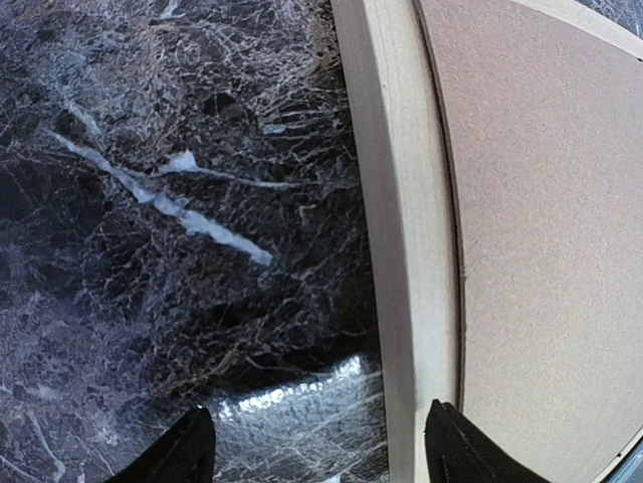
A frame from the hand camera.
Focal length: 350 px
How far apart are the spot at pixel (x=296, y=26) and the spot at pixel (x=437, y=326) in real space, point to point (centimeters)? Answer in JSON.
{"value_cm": 11.0}
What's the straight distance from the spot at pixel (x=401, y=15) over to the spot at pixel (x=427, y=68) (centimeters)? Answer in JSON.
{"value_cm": 1.9}
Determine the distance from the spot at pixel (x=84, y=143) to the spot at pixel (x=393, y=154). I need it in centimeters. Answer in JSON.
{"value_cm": 9.4}
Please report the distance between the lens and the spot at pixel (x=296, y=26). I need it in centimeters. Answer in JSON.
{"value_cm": 10.3}
